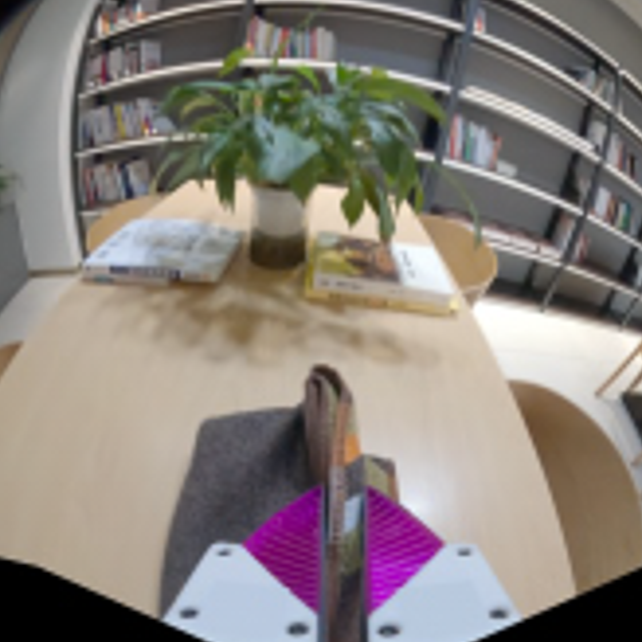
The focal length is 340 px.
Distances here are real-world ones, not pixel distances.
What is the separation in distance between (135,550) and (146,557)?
0.042 ft

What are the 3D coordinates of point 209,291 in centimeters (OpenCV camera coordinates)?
(-16.3, -4.5, 48.2)

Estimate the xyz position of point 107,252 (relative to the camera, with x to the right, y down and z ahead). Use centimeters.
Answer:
(-36.6, -12.6, 49.5)

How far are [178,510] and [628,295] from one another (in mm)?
3668

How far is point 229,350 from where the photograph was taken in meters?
0.391

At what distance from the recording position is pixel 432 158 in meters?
1.645

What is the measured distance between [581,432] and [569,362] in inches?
69.92

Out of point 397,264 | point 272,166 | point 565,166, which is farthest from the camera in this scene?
point 565,166

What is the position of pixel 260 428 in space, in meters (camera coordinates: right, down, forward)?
(-0.051, 0.088, 0.272)

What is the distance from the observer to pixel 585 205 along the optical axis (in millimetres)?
1610

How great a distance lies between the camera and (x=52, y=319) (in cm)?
40.4

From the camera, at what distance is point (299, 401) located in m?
0.343

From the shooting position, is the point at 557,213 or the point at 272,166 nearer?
the point at 272,166

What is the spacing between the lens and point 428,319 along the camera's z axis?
0.490 metres

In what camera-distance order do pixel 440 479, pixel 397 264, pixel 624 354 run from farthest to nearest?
pixel 624 354 → pixel 397 264 → pixel 440 479

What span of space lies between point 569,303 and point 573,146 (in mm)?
1353

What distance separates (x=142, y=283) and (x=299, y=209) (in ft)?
0.882

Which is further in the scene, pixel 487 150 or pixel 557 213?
pixel 557 213

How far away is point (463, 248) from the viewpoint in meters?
0.880

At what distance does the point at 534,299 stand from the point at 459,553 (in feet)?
8.695

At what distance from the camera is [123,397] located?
315mm

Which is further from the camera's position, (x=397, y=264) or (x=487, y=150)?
(x=487, y=150)

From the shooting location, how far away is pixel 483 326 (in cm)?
188.3
